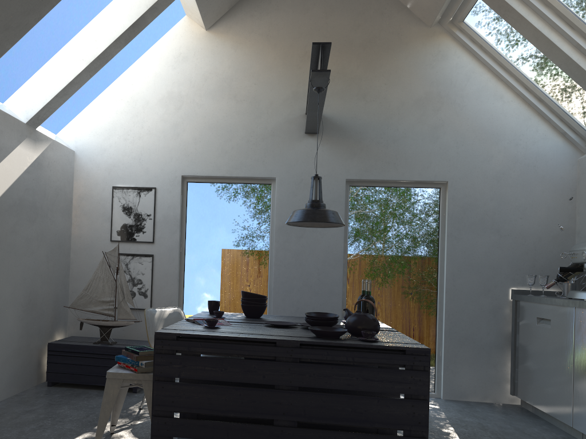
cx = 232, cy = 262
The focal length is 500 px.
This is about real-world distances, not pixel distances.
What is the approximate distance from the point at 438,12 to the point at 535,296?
273cm

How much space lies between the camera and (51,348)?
4.67m

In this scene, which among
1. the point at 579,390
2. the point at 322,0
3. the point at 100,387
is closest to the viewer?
the point at 579,390

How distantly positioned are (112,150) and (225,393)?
3393 millimetres

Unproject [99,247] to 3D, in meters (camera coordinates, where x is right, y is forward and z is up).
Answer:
(-1.39, 5.29, 0.16)

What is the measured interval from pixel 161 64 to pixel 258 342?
142 inches

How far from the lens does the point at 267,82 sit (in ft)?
16.8

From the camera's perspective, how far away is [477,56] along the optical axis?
4861 millimetres

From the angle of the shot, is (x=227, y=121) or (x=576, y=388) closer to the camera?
(x=576, y=388)

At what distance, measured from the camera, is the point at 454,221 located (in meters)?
4.87

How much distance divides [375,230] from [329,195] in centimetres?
58

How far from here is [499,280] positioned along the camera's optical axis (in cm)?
482

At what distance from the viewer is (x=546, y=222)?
15.7 feet

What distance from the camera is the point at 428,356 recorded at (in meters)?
2.65

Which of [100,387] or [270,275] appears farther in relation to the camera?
[270,275]

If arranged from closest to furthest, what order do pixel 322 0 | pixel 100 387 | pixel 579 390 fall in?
pixel 579 390 → pixel 100 387 → pixel 322 0

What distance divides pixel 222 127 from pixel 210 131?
0.14 m

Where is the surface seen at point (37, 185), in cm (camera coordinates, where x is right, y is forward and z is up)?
(-177, 459, 70)

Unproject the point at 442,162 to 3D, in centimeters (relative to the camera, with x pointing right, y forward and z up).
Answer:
(208, 490, 98)

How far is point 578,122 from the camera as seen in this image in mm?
4631

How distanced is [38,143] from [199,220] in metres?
1.71

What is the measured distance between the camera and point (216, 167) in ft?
16.9
